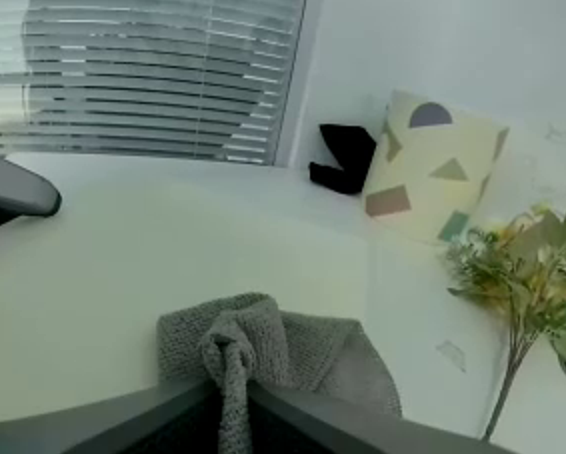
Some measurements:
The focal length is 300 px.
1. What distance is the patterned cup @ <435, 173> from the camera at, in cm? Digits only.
38.1
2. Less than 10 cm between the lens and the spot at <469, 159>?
no
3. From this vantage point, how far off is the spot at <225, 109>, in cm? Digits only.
54.4
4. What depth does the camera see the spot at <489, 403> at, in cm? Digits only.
19.5
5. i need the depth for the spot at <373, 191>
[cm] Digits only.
45.8
